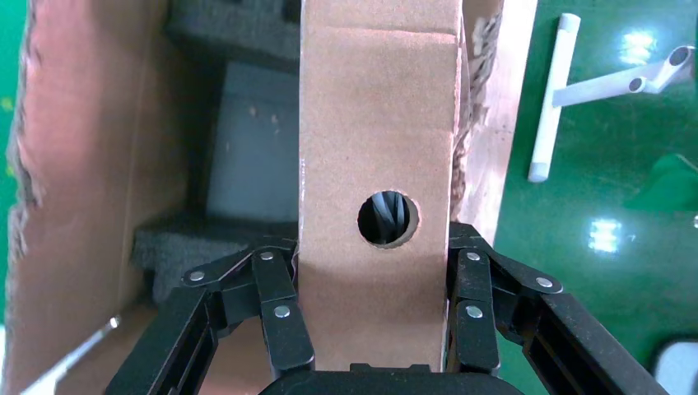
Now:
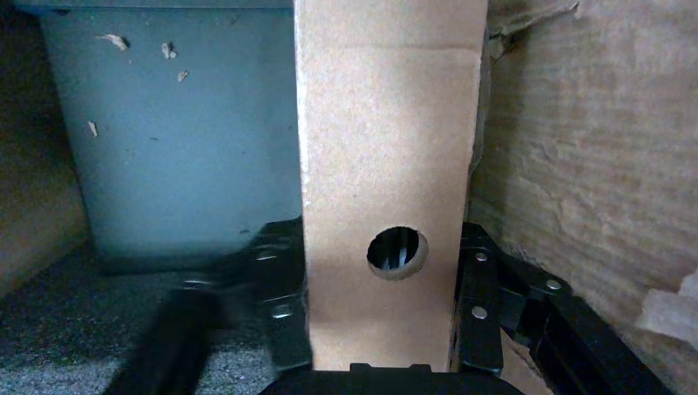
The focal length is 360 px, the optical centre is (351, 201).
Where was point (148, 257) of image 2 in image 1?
[231, 217]
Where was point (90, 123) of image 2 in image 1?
[227, 144]
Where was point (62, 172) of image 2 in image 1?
[200, 164]
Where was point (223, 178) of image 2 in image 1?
[282, 183]
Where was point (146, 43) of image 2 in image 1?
[266, 114]
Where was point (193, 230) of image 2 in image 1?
[259, 208]
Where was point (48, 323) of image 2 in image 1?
[194, 229]
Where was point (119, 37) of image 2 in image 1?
[255, 109]
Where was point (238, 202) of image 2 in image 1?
[286, 197]
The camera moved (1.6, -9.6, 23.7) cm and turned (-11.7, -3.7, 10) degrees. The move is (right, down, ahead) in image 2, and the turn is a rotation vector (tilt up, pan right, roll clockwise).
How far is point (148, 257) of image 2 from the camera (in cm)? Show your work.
In image 1: (231, 217)
Lens distortion: small
Without the rotation = (231, 217) rotated by (11.7, 3.7, -10) degrees = (254, 162)
Parallax in x = 254 − 148 = 106 px
Pixels from centre = 254 − 351 = -97 px
Depth = (focal length × move right − pixels from centre × move ahead) / parallax = (360 × 1.6 − (-97) × 23.7) / 106 = (576 − (-2298.9)) / 106 = 2874.9 / 106 = 27.1 cm
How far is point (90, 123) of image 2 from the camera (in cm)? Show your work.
In image 1: (227, 144)
Lens distortion: small
Without the rotation = (227, 144) rotated by (11.7, 3.7, -10) degrees = (232, 89)
Parallax in x = 232 − 90 = 142 px
Pixels from centre = 232 − 351 = -119 px
Depth = (focal length × move right − pixels from centre × move ahead) / parallax = (360 × 1.6 − (-119) × 23.7) / 142 = (576 − (-2820.3)) / 142 = 3396.3 / 142 = 23.9 cm
